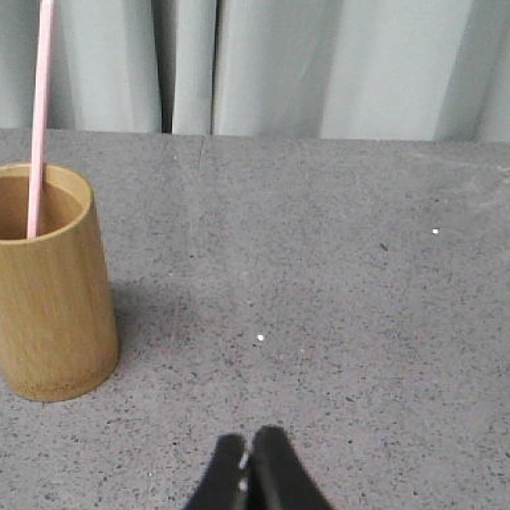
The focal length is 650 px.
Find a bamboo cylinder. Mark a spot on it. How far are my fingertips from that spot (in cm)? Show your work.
Where the fingertips would meet: pixel (264, 481), depth ≈ 11.7 cm
Bamboo cylinder: pixel (41, 290), depth ≈ 35.2 cm
Ahead = object depth − fingertip depth = 35.2 − 11.7 = 23.5 cm
Right of the fingertips ≈ -11.4 cm
Down from the fingertips ≈ -3.8 cm
Straight-line distance = √(ahead² + right² + down²) = √(23.5² + (-11.4)² + (-3.8)²) = 26.4 cm
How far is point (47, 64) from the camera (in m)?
0.38
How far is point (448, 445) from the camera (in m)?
0.40
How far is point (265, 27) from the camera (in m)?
0.62
